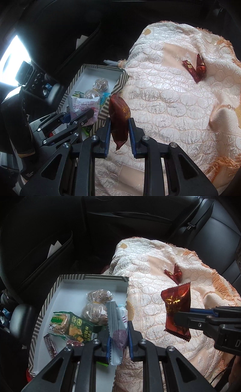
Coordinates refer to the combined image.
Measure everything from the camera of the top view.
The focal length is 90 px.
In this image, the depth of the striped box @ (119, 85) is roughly 9.6 inches.
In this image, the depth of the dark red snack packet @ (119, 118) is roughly 4.3 inches.
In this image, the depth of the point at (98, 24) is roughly 17.2 inches.
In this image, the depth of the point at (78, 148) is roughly 2.6 inches.
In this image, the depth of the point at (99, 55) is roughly 20.5 inches.
